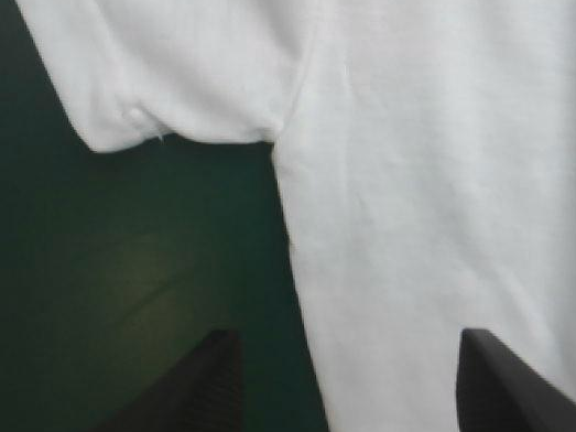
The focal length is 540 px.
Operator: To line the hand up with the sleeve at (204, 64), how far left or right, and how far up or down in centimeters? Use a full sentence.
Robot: To aim the arm at the sleeve at (204, 64), jog it 4.9 cm left and 5.7 cm up.
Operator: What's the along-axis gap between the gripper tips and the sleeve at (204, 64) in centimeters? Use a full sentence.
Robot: In the gripper's forward direction, the gap from the tips to the sleeve at (204, 64) measures 8.9 cm.
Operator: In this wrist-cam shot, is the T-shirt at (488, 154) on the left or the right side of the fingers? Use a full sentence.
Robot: The T-shirt at (488, 154) is positioned to the gripper's right.
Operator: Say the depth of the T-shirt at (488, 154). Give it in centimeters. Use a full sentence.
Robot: The camera sees the T-shirt at (488, 154) at a depth of 18.5 cm.
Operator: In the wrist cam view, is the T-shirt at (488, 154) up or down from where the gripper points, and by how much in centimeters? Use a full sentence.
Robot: The gripper's vertical error to the T-shirt at (488, 154), expressed in its own frame, is 2.8 cm up.
